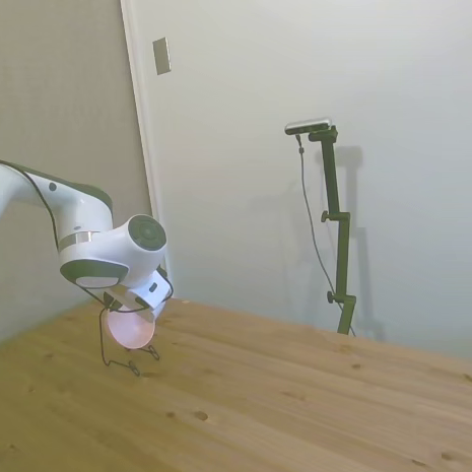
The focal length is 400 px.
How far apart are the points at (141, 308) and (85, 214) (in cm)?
24.3
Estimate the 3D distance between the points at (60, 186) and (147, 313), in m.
0.31
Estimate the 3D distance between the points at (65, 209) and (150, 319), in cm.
28.9
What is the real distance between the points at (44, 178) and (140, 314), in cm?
34.7
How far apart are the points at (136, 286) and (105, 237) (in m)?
0.14
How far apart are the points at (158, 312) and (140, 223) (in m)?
0.22
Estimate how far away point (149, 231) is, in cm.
65.1
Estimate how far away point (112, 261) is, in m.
0.64
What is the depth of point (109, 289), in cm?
82.6
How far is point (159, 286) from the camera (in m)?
0.78
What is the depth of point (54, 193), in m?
0.64
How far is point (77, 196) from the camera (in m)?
0.67
